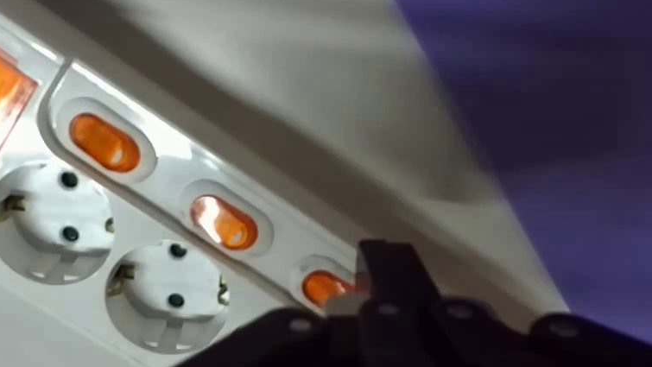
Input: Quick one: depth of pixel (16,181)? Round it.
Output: 19 centimeters from the camera.
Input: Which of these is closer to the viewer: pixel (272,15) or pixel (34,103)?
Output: It looks like pixel (34,103) is nearer.
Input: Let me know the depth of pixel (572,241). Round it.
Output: Its depth is about 24 centimeters.
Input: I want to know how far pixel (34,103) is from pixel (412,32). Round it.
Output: ~12 centimeters
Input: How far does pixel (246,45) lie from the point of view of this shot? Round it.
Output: 21 centimeters, roughly.
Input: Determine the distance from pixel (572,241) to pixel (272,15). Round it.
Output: About 13 centimeters.
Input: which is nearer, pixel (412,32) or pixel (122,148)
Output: Pixel (122,148) is nearer.
